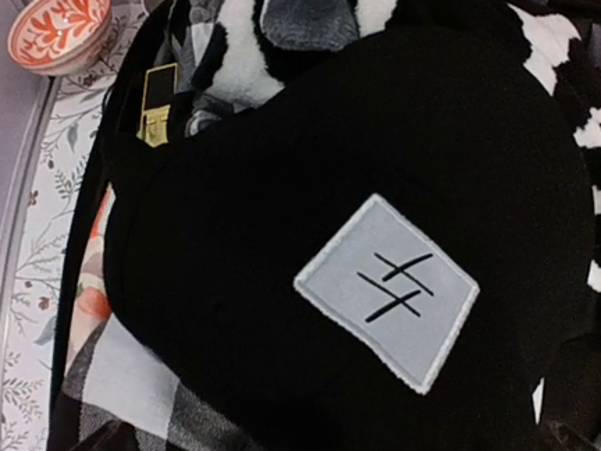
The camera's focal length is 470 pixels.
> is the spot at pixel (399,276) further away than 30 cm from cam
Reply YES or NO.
NO
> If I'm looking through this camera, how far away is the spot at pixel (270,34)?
About 18.8 cm
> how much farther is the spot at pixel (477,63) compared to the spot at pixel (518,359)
About 2.8 cm
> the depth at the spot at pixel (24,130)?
About 43.6 cm
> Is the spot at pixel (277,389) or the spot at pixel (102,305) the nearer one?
The spot at pixel (277,389)
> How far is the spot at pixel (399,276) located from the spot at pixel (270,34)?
About 11.5 cm
